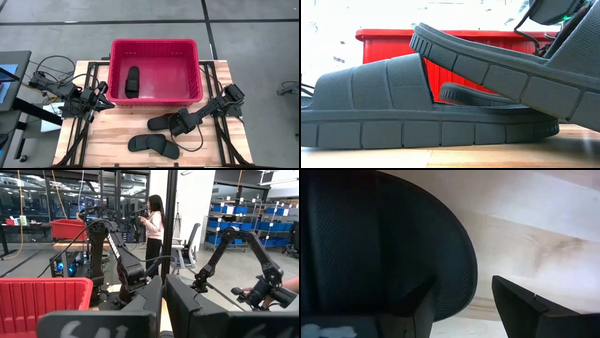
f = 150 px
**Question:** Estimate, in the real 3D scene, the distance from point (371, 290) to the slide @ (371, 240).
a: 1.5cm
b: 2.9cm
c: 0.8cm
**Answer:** b

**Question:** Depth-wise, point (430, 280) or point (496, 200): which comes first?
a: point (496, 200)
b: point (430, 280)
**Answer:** b

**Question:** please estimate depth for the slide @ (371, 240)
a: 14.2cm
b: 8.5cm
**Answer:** b

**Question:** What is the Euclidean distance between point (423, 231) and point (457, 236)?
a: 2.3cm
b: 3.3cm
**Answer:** a

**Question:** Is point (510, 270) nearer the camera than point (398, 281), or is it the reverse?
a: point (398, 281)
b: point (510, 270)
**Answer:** a

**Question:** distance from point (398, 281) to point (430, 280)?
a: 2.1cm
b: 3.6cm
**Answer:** a

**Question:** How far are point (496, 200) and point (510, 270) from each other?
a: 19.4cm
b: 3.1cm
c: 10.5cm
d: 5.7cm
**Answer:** d

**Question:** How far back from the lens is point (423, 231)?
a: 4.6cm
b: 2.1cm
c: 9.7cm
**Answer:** c

